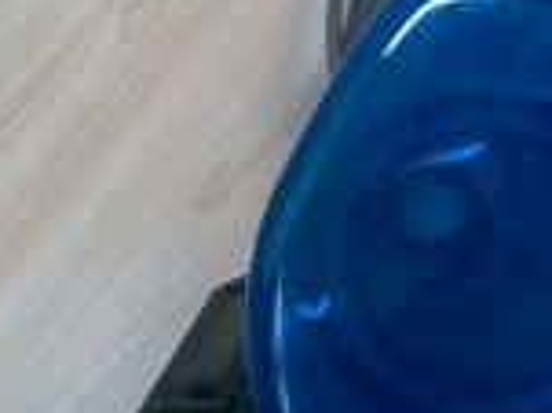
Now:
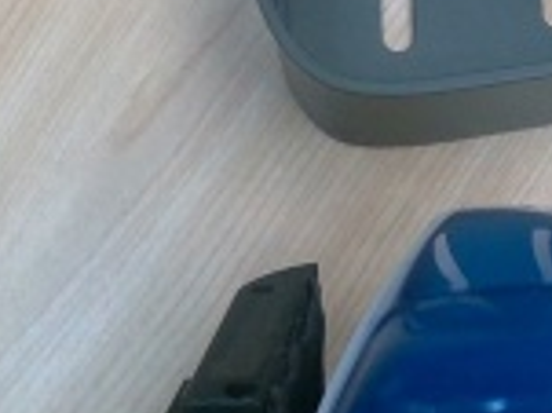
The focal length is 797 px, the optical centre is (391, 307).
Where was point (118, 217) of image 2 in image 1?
[195, 267]
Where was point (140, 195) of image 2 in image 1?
[216, 250]
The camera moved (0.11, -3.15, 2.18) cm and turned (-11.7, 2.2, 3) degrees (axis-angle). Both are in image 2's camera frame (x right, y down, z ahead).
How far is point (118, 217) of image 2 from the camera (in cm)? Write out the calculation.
Same point in image 1: (195, 267)
Lens distortion: small
Without the rotation = (195, 267) rotated by (11.7, -2.2, -3) degrees = (149, 110)
Disparity in y = 110 − 217 = -107 px
Pixels from centre = 110 − 307 = -197 px
Depth = (focal length × move down − pixels from centre × move ahead) ÷ disparity = (797 × (-3.15) − (-197) × 2.18) ÷ (-107) = (-2510.55 − (-429.46)) ÷ (-107) = -2081.09 ÷ (-107) = 19.4 cm
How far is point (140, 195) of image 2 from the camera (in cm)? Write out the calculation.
Same point in image 1: (216, 250)
Lens distortion: small
Without the rotation = (216, 250) rotated by (11.7, -2.2, -3) degrees = (169, 91)
Disparity in y = 91 − 195 = -104 px
Pixels from centre = 91 − 307 = -216 px
Depth = (focal length × move down − pixels from centre × move ahead) ÷ disparity = (797 × (-3.15) − (-216) × 2.18) ÷ (-104) = (-2510.55 − (-470.88)) ÷ (-104) = -2039.67 ÷ (-104) = 19.6 cm
